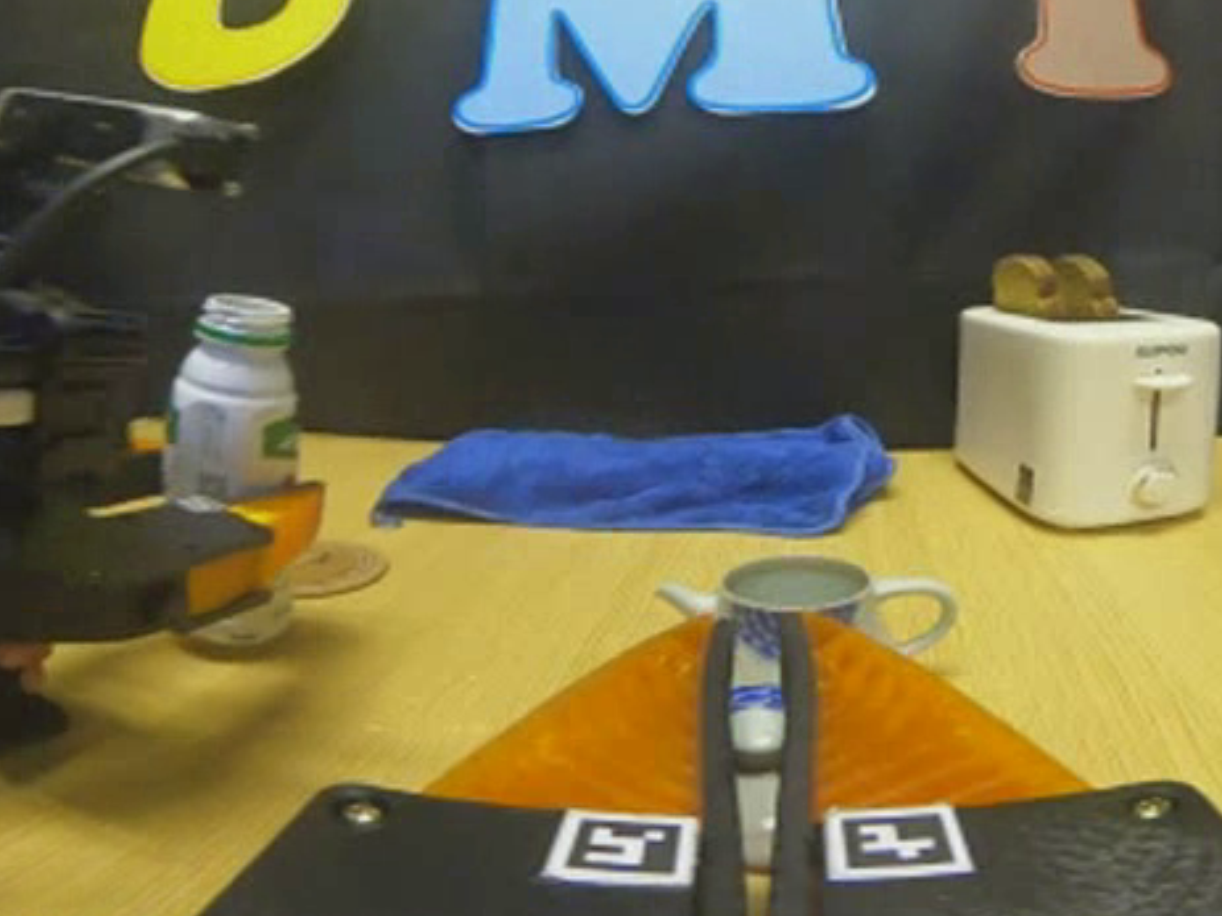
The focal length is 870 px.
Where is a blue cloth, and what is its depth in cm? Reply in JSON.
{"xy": [737, 484], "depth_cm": 56.1}
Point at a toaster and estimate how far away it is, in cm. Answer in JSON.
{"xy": [1088, 397], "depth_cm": 45.5}
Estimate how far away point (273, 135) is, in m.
0.769
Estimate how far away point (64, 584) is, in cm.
17.7
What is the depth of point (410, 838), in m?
0.071
